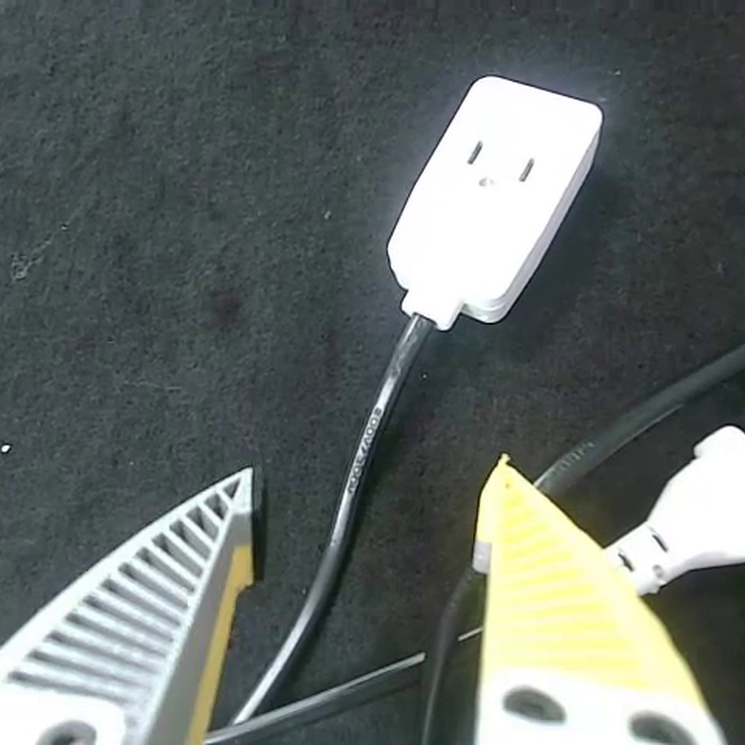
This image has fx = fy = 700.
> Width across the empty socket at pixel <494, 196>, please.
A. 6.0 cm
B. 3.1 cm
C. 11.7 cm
B
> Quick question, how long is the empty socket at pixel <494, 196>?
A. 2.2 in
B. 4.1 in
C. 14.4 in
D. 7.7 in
A
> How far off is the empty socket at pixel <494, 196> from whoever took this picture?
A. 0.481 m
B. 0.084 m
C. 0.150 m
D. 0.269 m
C
